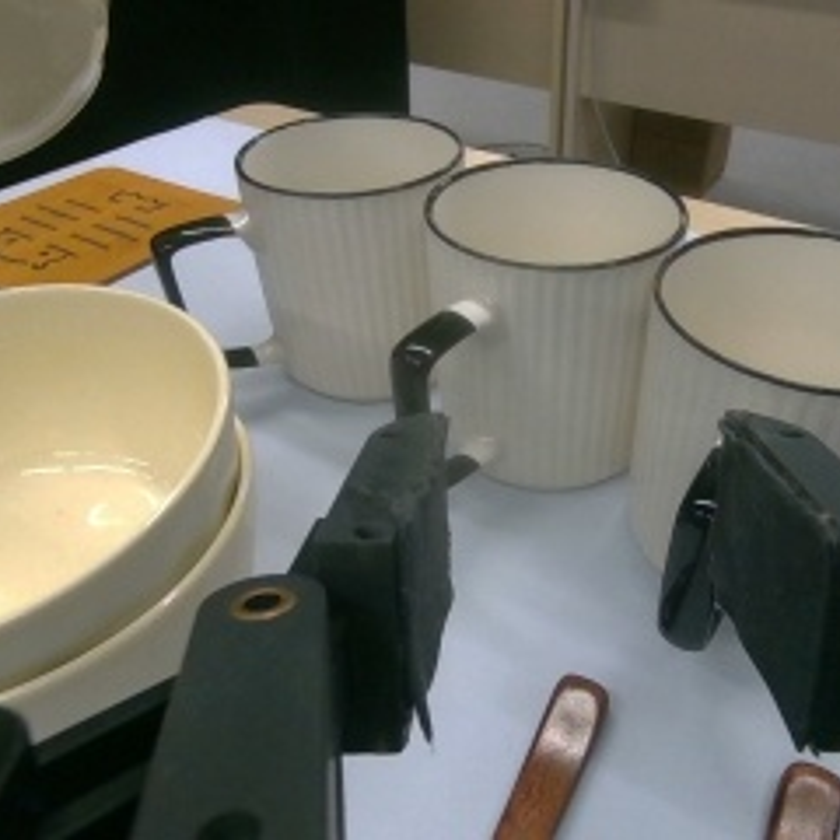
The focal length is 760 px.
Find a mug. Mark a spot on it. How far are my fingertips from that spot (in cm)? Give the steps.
Where the fingertips would meet: at (575, 479), depth ≈ 11.2 cm
Mug: at (337, 173), depth ≈ 33.2 cm
Ahead = object depth - fingertip depth = 33.2 - 11.2 = 22.0 cm
Right of the fingertips ≈ -8.6 cm
Down from the fingertips ≈ -11.8 cm
Total distance = √(ahead² + right² + down²) = √(22.0² + (-8.6)² + (-11.8)²) = 26.4 cm
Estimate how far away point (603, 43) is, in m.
1.669
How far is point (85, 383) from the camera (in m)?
0.227
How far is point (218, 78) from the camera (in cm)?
142.3
